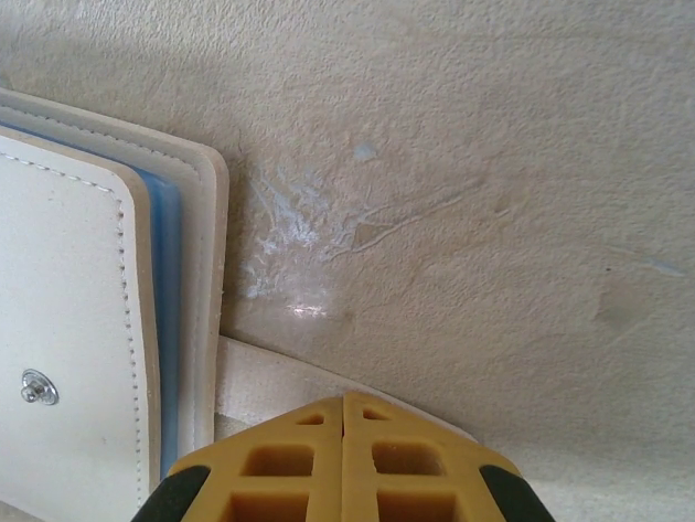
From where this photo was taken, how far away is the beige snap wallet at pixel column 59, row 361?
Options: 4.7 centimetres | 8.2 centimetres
8.2 centimetres
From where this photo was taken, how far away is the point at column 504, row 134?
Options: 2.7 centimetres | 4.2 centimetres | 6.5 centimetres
6.5 centimetres
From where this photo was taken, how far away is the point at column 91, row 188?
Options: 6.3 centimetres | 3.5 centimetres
6.3 centimetres
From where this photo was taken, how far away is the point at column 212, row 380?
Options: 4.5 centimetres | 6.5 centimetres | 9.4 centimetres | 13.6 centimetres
9.4 centimetres
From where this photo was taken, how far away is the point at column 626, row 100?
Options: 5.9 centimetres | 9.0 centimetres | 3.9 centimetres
5.9 centimetres
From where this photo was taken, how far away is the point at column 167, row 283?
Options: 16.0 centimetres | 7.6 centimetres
7.6 centimetres
